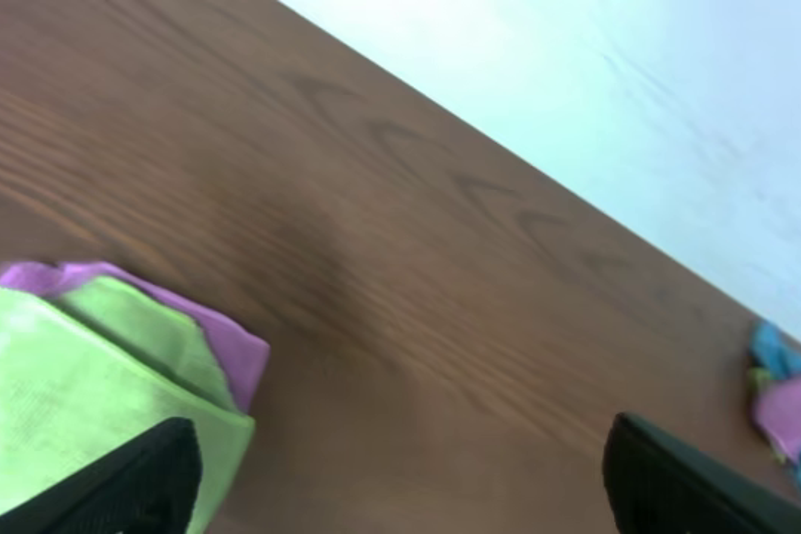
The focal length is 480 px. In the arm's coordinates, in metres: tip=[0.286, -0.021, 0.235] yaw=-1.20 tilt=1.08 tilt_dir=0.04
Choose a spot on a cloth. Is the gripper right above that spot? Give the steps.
Cloth: pixel (25, 413)
Where the gripper would land: (168, 509)
Gap right in the picture ≈ -0.078 m
Gap up in the picture ≈ 0.032 m
Picture right, in the arm's axes = (cos(yaw), sin(yaw)) = (cos(-1.20), sin(-1.20)) = (0.362, -0.932)
Picture up, in the arm's axes = (-sin(yaw), cos(yaw)) = (0.932, 0.362)
Move = gap right × picture right + gap up × picture up = -0.078 × (0.362, -0.932) + 0.032 × (0.932, 0.362) = (0.002, 0.084) m
Target = tip + move = (0.286, -0.021) + (0.002, 0.084) = (0.288, 0.063) m
Distance to move = √(0.002² + 0.084²) = 0.084 m
Lined up (within 0.02 m)? 0.084 ≥ 0.02, so no
